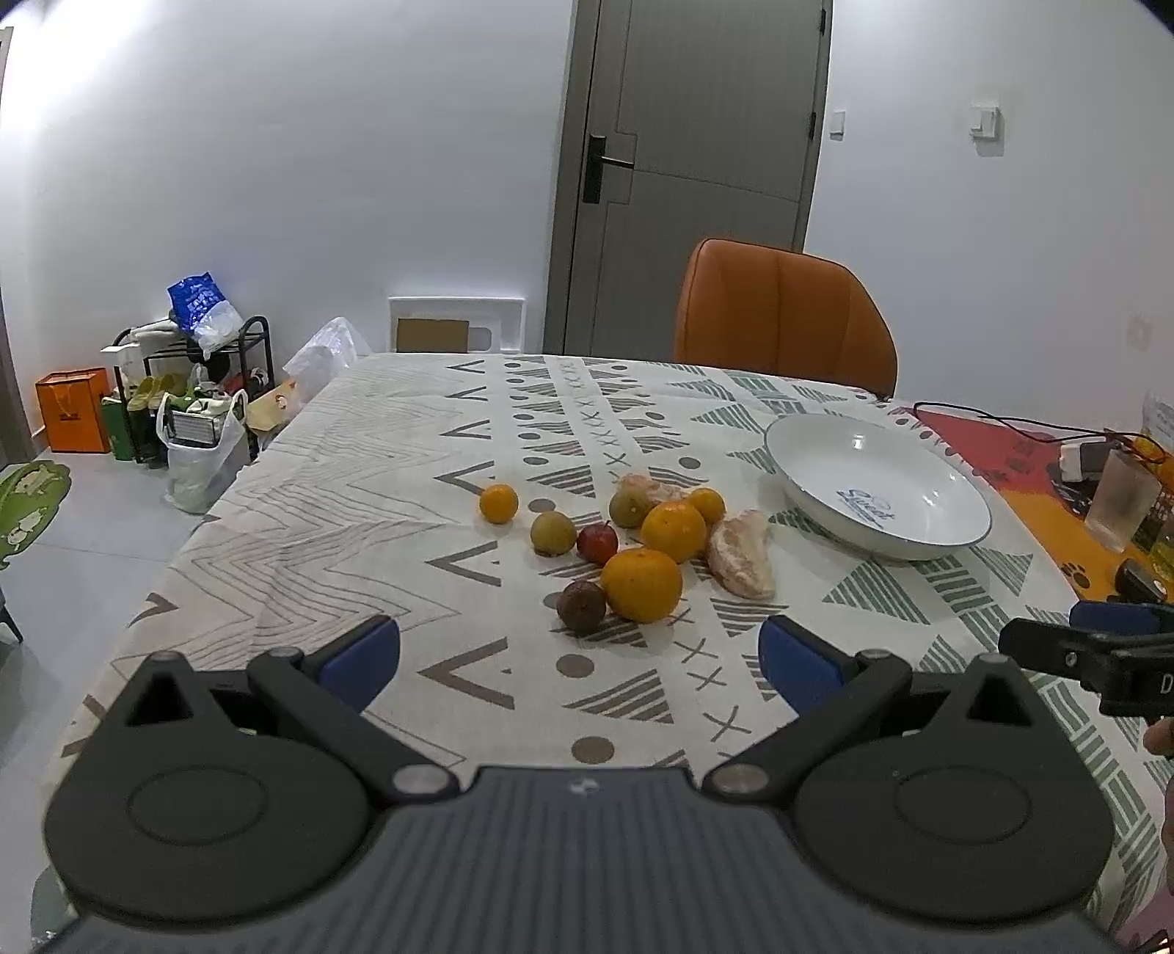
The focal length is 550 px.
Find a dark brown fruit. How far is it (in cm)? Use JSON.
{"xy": [581, 605], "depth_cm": 27.1}
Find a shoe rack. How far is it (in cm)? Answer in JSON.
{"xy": [198, 374], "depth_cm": 152.5}
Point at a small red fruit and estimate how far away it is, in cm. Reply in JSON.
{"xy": [597, 541], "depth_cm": 32.3}
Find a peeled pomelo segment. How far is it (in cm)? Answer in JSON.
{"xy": [741, 552], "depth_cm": 32.2}
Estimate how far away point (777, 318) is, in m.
0.930
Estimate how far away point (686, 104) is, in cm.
145.0
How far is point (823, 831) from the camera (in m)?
0.047
